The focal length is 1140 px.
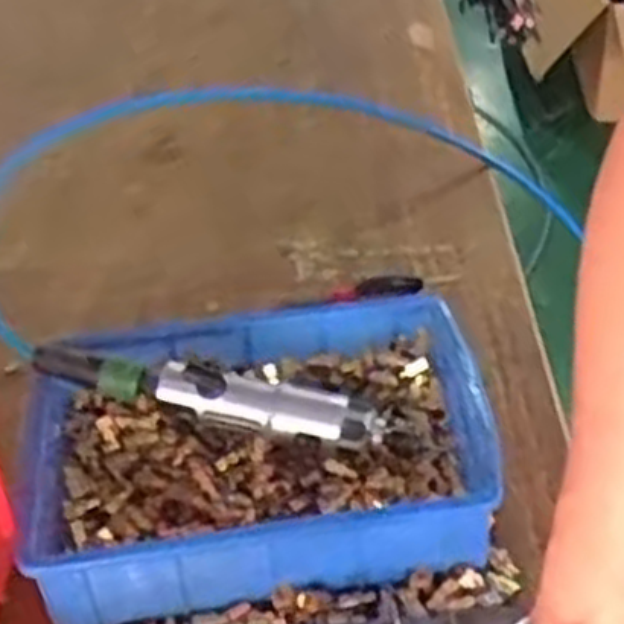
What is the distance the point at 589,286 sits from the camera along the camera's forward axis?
0.489 m

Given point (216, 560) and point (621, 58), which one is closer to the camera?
point (216, 560)

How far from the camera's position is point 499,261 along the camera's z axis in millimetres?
1014

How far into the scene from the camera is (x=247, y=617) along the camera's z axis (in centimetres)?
71.4

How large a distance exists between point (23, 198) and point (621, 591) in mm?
774

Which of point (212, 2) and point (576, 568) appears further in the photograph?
point (212, 2)

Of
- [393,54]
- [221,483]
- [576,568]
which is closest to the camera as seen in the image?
[576,568]

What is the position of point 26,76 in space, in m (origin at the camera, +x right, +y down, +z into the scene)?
(-0.335, -0.278, 1.360)

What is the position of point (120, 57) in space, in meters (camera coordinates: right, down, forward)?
(-0.231, -0.309, 1.388)

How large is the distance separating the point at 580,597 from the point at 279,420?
0.324 m

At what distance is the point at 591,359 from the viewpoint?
0.482m

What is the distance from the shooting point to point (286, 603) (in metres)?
0.714

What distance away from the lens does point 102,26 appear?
1393mm

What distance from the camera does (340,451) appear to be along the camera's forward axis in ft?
2.539

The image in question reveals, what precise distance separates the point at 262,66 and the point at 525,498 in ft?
2.325

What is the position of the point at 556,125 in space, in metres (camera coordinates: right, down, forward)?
(0.554, -0.423, 2.539)

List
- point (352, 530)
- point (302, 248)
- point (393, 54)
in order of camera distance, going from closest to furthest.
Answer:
point (352, 530) → point (302, 248) → point (393, 54)

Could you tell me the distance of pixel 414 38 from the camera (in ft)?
4.457

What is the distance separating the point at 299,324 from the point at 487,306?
0.199m

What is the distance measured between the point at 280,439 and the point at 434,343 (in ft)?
0.427

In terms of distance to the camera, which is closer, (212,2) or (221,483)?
(221,483)

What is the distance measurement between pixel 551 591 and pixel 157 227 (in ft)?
2.291

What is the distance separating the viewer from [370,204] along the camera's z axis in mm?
1073
